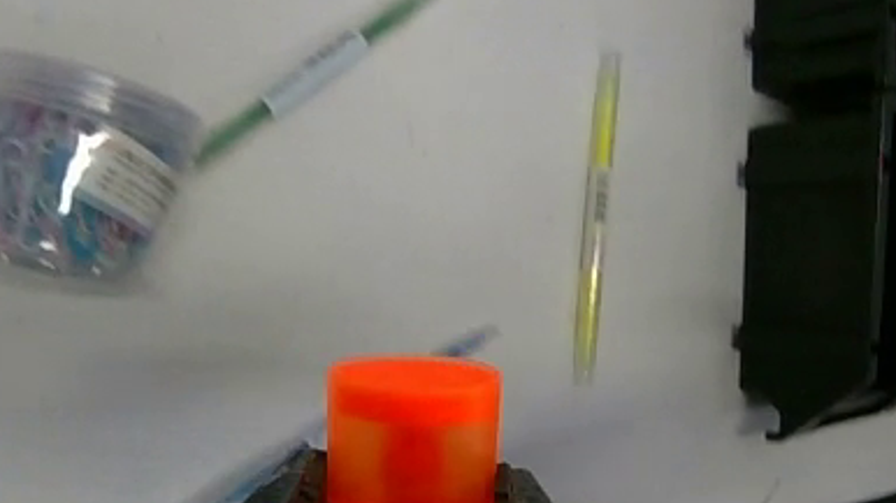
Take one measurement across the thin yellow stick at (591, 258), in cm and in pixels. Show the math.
Physical size ≈ 15.3 cm
Edges: (581, 381), (609, 53)
Apparent size = √((609 - 581)² + (381 - 53)²) = 329 px
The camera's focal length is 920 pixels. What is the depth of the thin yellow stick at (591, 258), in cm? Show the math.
Distance from the camera = focal length × physical size / apparent size = 920 × 15.3 / 329 = 42.8 cm
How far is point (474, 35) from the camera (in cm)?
36.9
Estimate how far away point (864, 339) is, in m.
0.444
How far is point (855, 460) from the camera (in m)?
0.612
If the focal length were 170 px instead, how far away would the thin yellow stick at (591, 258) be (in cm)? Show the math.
Distance from the camera = focal length × physical size / apparent size = 170 × 15.3 / 329 = 7.9 cm
